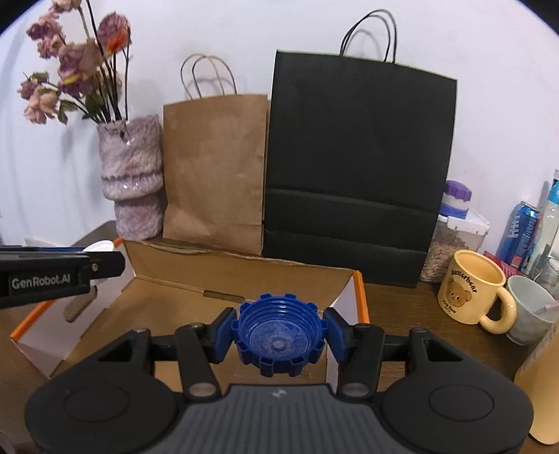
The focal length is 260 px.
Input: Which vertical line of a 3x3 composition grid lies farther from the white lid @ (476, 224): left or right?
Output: left
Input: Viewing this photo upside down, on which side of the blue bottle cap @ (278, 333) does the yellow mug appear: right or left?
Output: left
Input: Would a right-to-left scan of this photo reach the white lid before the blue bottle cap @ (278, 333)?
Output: yes
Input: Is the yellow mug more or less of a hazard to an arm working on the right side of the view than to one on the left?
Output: more
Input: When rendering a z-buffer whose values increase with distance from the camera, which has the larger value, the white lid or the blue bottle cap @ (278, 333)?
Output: the white lid
